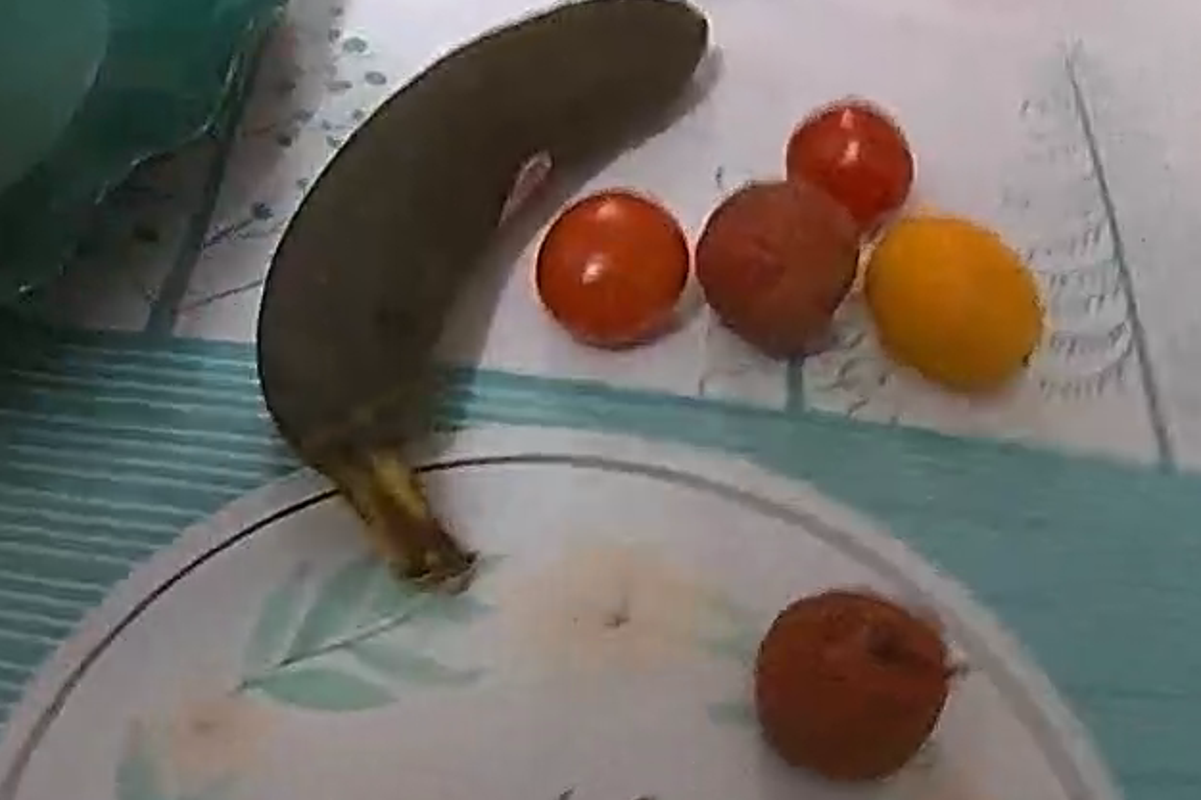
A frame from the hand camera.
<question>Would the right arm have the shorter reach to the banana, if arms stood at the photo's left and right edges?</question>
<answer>no</answer>
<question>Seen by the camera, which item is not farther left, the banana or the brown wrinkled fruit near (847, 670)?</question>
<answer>the brown wrinkled fruit</answer>
